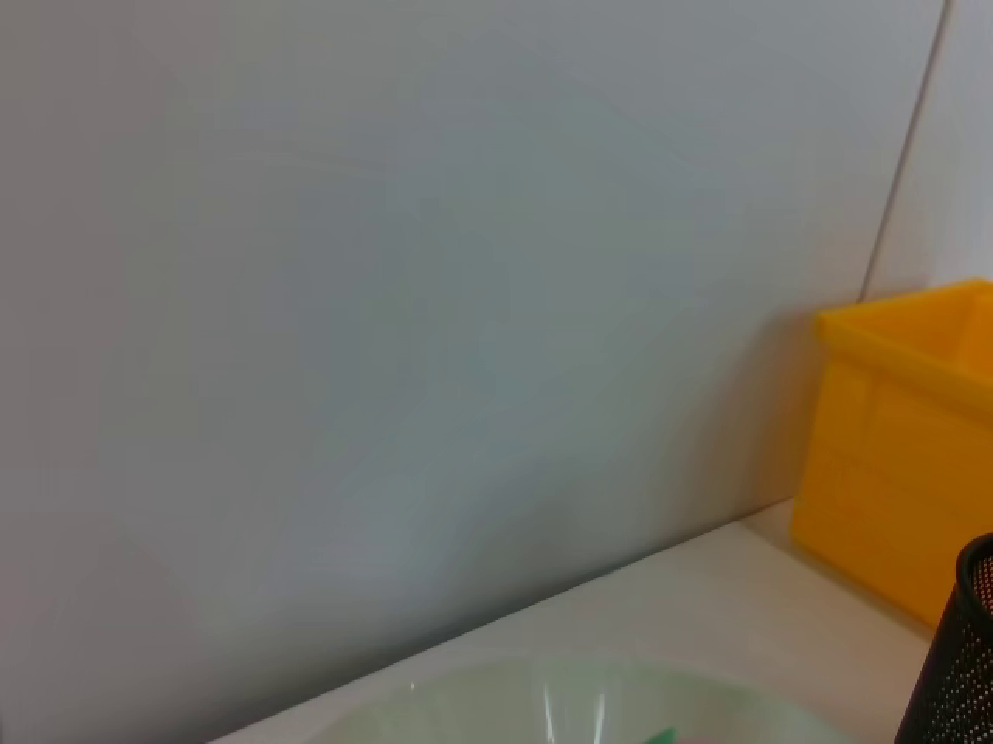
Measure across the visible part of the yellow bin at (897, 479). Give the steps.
Actual size: about 13.9 cm
Opposite edges: (892, 299), (892, 600)
Size in pixels = 600 - 299 = 301 px
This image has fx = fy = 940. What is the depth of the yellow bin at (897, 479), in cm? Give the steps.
Distance = focal length * actual size / size in pixels = 940 * 13.9 / 301 = 43.4 cm
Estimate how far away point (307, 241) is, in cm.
26.7
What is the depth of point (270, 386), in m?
0.28
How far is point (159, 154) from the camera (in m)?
0.23
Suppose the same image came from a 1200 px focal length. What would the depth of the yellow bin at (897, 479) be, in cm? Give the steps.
Distance = focal length * actual size / size in pixels = 1200 * 13.9 / 301 = 55.4 cm
